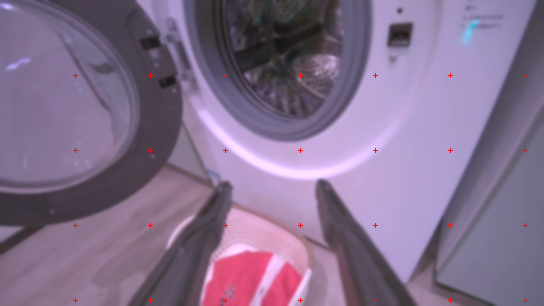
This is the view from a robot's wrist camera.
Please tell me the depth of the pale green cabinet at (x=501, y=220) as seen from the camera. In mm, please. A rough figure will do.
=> 246
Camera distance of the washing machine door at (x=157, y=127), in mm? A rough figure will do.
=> 448
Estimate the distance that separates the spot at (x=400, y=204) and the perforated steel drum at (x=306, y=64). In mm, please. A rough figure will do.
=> 539
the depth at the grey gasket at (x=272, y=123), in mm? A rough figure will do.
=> 428
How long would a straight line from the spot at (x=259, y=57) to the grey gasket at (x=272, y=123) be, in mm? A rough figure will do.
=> 300
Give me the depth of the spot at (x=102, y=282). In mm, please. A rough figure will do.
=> 567
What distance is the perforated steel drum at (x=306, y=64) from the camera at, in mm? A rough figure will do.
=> 692
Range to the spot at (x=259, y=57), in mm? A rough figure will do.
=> 619
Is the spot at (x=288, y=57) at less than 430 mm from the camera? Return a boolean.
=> false
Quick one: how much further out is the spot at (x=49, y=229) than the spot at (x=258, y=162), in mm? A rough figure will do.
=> 290
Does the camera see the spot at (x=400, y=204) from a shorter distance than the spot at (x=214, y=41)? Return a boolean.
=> true
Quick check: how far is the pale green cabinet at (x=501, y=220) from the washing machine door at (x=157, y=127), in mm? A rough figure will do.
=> 590
